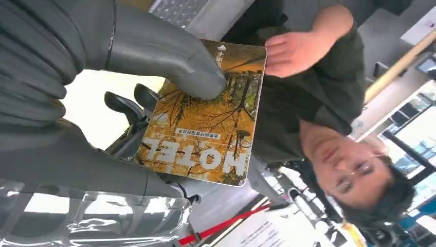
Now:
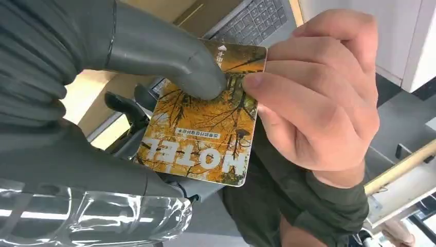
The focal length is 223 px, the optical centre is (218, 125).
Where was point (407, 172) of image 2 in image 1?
[384, 88]
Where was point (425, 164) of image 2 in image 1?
[399, 78]
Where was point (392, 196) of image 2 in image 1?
[371, 112]
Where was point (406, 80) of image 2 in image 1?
out of view
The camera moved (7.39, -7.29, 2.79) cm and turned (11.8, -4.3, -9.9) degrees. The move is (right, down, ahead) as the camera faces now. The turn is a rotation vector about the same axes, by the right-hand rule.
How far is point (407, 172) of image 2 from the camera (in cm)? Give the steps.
Match in image 1: (384, 88)
Lens distortion: small
Without the rotation = (384, 88) rotated by (-11.8, 4.3, 9.9) degrees = (412, 166)
Parallax in y = 166 - 172 = -6 px, too small to triangulate
Depth ~ 234.0 cm
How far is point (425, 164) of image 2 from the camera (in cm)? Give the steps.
Match in image 1: (399, 78)
Lens distortion: small
Without the rotation = (399, 78) rotated by (-11.8, 4.3, 9.9) degrees = (429, 158)
Parallax in y = 158 - 164 = -6 px, too small to triangulate
Depth ~ 230.0 cm
